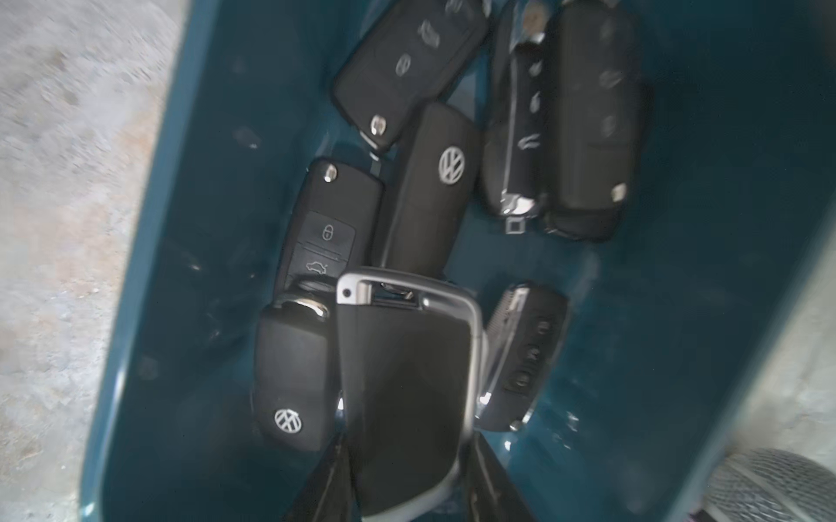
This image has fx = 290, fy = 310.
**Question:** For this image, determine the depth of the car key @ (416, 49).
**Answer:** The camera sees the car key @ (416, 49) at a depth of 110 mm.

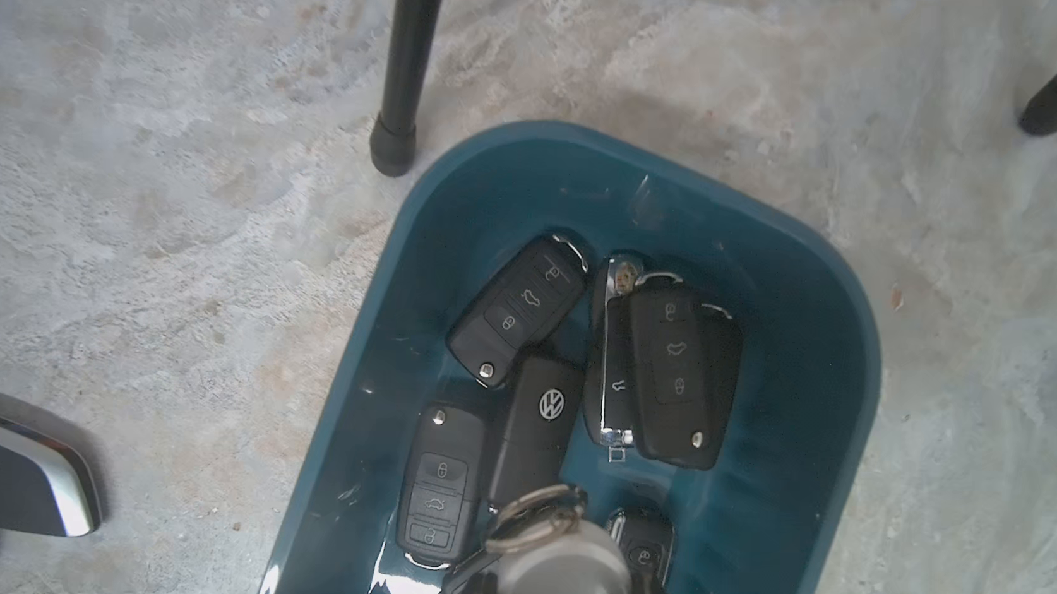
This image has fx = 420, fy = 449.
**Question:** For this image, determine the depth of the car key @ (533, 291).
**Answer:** The camera sees the car key @ (533, 291) at a depth of 186 mm.

